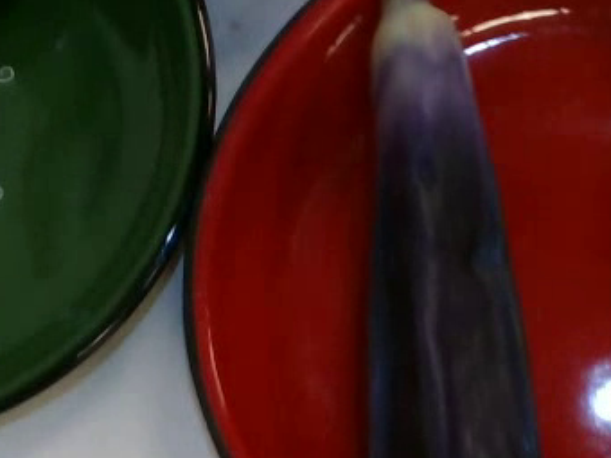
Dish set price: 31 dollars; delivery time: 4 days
**Compute the depth of the point at (218,33) in camera coordinates. Give it in cm. A rough figure will do.**
40 centimetres, roughly.

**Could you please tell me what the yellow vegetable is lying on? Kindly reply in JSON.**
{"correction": "The vegetable is mostly dark purple, not yellow.", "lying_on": "a red plate"}

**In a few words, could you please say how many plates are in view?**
Two plates.

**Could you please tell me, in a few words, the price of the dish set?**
31 dollars.

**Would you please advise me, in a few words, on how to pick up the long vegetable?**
Grip gently around its middle, please.

**what depth is the point at (601,288) at
Give it in cm. A rough figure will do.**
It's roughly 36 centimetres from the lens.

